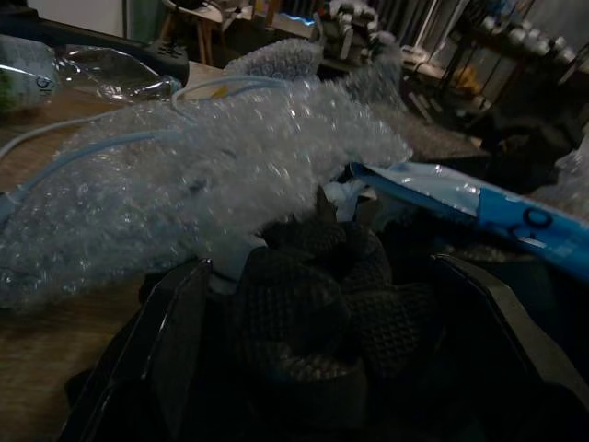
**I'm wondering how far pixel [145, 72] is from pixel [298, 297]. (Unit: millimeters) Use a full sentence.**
The Euclidean distance from pixel [298, 297] to pixel [145, 72] measures 311 millimeters.

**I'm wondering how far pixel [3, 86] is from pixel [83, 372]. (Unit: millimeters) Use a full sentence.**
The Euclidean distance from pixel [83, 372] to pixel [3, 86] measures 217 millimeters.

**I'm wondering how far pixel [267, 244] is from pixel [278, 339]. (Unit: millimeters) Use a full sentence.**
The Euclidean distance from pixel [278, 339] to pixel [267, 244] measures 32 millimeters.

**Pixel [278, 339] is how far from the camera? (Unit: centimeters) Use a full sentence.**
Pixel [278, 339] appears at a camera distance of 9.5 centimeters.

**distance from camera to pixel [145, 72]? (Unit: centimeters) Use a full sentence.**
Measured from the camera, pixel [145, 72] is 33.1 centimeters away.

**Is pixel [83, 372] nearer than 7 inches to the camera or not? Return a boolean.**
True

